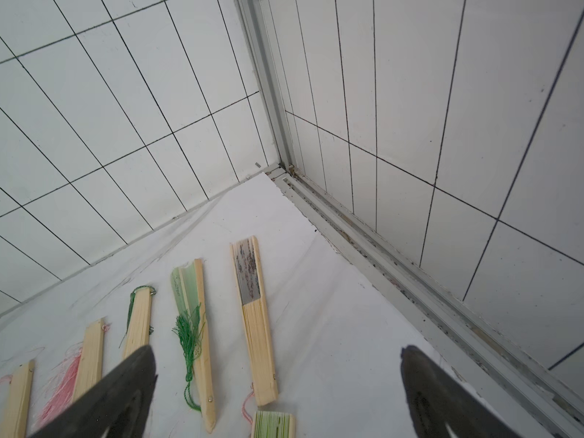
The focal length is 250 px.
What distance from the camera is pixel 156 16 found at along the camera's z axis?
0.352 m

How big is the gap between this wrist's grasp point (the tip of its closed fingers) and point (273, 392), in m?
0.177

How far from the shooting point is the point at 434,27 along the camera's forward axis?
196 mm

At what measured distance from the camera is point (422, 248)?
322 mm

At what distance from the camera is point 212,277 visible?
36.4 centimetres

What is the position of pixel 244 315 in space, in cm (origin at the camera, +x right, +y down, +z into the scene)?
(-6.0, 11.2, 30.2)

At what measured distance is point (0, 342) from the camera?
36.9 cm

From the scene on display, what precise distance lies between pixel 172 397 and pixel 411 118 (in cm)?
36.9

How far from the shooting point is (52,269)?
1.406 feet

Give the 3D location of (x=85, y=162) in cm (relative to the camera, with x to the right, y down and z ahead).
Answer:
(-33.9, -8.6, 38.4)

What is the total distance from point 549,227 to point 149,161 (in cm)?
51.8

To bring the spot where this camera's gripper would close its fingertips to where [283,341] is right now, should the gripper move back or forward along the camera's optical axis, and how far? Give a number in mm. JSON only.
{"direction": "forward", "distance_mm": 181}

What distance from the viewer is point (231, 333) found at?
0.296 meters

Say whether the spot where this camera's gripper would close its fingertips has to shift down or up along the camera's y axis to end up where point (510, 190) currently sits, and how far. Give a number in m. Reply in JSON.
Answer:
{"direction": "up", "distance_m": 0.072}

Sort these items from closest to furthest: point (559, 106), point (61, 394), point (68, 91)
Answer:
point (559, 106), point (61, 394), point (68, 91)

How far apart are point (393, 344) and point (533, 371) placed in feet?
0.439

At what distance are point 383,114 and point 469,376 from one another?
0.254 metres

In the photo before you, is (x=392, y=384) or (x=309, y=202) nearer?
(x=392, y=384)

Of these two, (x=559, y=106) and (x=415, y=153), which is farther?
(x=415, y=153)

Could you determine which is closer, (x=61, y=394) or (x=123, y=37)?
(x=61, y=394)

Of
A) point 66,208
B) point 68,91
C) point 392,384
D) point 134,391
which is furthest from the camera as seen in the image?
point 66,208

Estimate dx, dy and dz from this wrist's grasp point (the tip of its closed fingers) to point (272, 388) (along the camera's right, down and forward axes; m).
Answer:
(-0.016, 0.104, 0.144)

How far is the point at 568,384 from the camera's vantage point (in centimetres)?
23.1

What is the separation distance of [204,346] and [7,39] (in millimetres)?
435

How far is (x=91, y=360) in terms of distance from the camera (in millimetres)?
306

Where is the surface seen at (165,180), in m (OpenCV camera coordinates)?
(-0.244, -0.068, 0.458)

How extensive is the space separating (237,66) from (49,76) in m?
0.272
